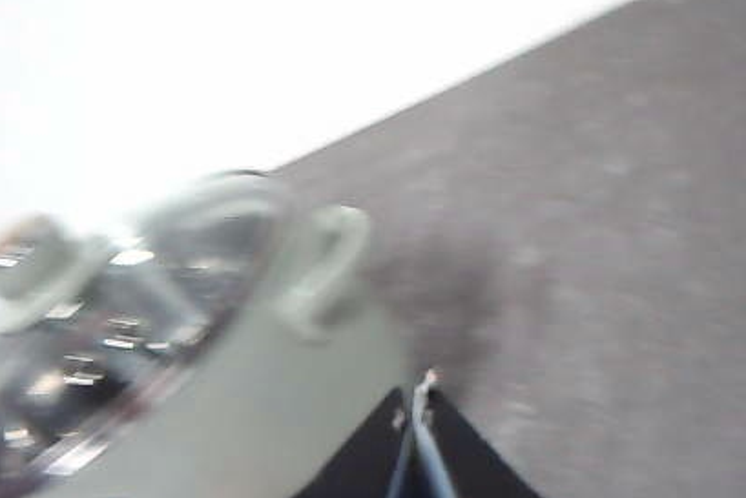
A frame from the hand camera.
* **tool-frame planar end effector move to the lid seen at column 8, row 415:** 23 centimeters left, then 19 centimeters down
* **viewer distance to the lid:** 47 centimeters
